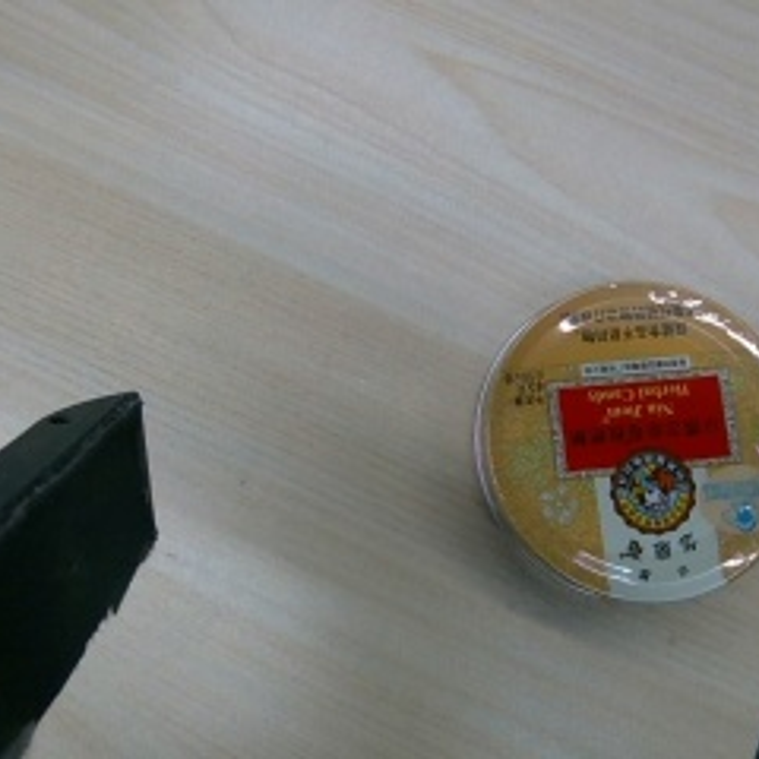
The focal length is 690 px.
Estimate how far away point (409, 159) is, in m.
0.180
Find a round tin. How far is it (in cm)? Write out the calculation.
Position in the image: (637, 409)
Opposite edges: (601, 591), (660, 287)
Apparent size = sqrt((660 - 601)^2 + (591 - 287)^2) = 310 px
Real size ≈ 6.7 cm
Depth = focal length * real size / apparent size = 690 * 6.7 / 310 = 14.9 cm
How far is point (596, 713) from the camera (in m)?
0.160
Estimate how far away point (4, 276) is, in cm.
17.2
